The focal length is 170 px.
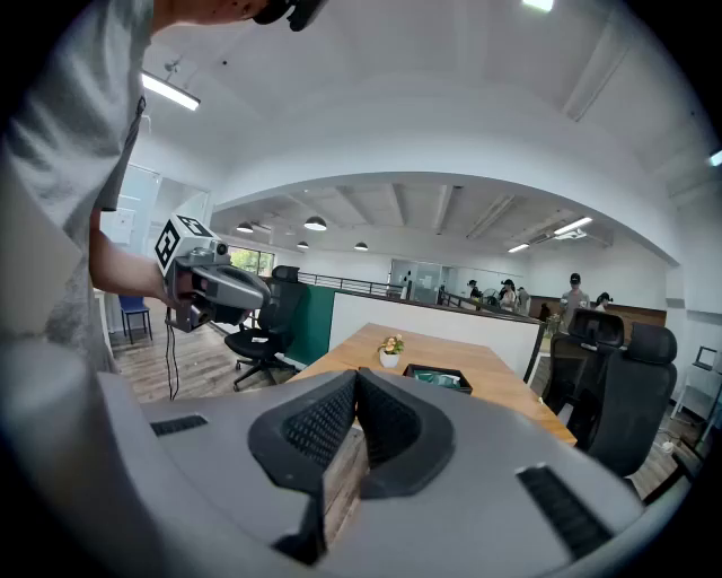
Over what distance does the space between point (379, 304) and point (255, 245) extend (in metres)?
5.792

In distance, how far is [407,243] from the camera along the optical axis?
20.107 ft

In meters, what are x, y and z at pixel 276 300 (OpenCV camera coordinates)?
(-0.892, 0.158, 1.692)

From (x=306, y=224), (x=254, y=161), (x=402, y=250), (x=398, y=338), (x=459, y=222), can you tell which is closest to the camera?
(x=398, y=338)

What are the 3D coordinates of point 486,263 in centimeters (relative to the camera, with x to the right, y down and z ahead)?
(457.4, -81.6, 535.9)

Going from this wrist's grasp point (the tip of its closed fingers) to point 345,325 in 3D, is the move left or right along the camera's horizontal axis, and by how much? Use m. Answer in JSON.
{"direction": "left", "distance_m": 0.135}

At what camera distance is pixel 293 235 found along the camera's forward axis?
6420mm

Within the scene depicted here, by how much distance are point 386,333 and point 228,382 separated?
1.581 metres

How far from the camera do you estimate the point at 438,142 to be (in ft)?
4.120

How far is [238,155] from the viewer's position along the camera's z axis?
2.264 metres

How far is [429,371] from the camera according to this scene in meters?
0.545

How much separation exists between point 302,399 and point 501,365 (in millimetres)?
1216

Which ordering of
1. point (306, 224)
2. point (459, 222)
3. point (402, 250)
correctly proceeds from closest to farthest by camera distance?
point (306, 224) → point (459, 222) → point (402, 250)

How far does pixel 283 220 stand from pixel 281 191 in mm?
4272

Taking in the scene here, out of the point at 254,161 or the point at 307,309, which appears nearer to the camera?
the point at 307,309

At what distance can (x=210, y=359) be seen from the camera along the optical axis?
4.930 ft

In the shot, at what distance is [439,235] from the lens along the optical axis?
5816mm

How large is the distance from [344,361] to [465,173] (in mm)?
1722

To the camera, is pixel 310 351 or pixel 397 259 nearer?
pixel 310 351

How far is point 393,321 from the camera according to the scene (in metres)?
1.388

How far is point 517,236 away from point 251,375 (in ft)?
24.737

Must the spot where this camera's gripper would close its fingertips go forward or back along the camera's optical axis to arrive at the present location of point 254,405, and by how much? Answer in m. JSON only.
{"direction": "back", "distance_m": 0.055}

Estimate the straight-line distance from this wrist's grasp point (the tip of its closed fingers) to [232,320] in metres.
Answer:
0.243

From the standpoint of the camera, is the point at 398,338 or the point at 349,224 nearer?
the point at 398,338

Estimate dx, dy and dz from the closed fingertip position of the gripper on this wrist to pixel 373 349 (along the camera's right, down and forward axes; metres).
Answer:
(0.078, 0.301, 0.809)

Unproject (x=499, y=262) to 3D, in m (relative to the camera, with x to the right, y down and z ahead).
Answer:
(5.022, -0.857, 5.177)

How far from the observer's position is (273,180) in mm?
1913
